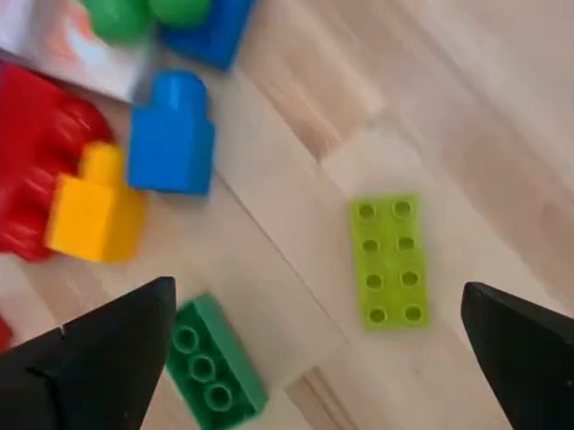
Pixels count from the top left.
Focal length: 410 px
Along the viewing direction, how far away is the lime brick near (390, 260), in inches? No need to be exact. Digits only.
7

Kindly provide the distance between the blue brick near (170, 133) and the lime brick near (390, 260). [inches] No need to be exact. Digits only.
5

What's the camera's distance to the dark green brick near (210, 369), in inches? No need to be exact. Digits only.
8

